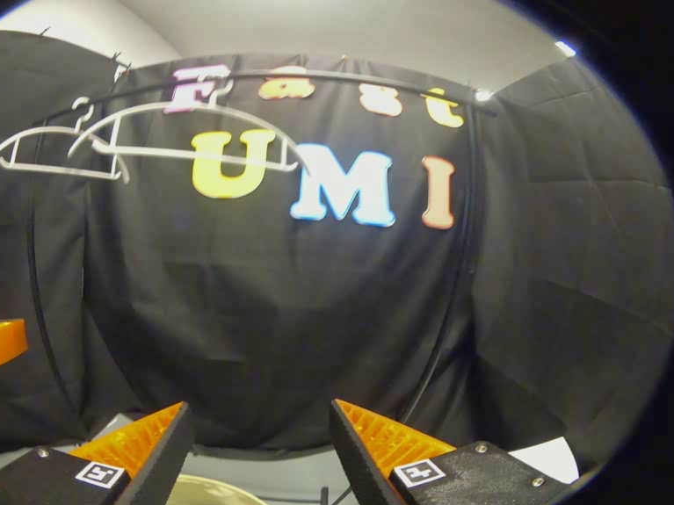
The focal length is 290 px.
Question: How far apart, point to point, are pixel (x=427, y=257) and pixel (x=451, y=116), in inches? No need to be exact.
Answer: 28 in

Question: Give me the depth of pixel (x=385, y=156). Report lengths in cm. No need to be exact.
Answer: 97 cm

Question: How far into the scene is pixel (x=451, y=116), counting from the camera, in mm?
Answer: 1025 mm

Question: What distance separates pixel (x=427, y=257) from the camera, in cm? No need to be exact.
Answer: 100 cm

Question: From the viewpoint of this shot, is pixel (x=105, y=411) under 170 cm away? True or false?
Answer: true

